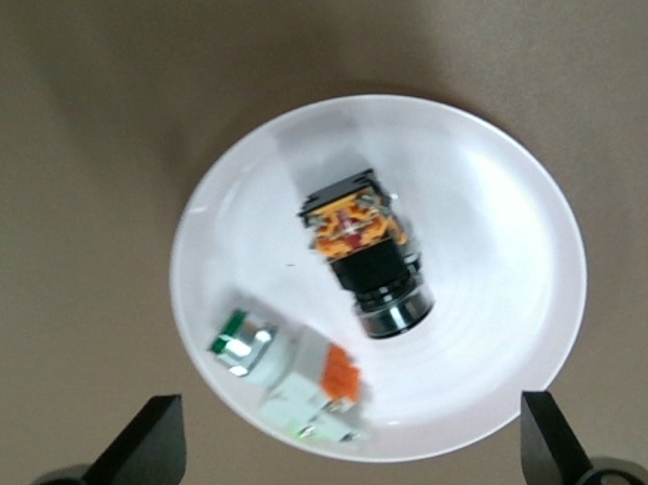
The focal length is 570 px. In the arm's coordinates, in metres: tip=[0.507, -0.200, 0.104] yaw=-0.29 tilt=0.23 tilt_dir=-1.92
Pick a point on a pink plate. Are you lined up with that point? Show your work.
Pink plate: pixel (506, 206)
Spot straight below the gripper: (363, 276)
Offset right in the picture ≈ 0.063 m
Offset up in the picture ≈ 0.021 m
Picture right, in the arm's axes = (cos(yaw), sin(yaw)) = (cos(-0.29), sin(-0.29)) = (0.958, -0.286)
Picture up, in the arm's axes = (-sin(yaw), cos(yaw)) = (0.286, 0.958)
Move = offset right × picture right + offset up × picture up = 0.063 × (0.958, -0.286) + 0.021 × (0.286, 0.958) = (0.066, 0.002) m
New position = tip + move = (0.507, -0.200) + (0.066, 0.002) = (0.573, -0.198) m
Distance to move = √(0.066² + 0.002²) = 0.066 m
Lined up (within 0.02 m)? 0.066 ≥ 0.02, so no
